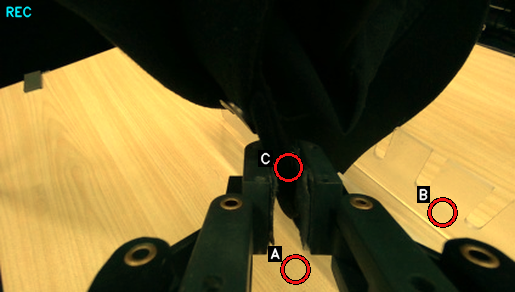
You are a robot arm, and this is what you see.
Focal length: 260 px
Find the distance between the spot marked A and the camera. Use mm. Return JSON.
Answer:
{"estimate_mm": 196}
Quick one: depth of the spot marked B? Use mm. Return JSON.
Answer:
{"estimate_mm": 198}
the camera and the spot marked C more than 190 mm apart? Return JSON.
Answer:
{"estimate": false}
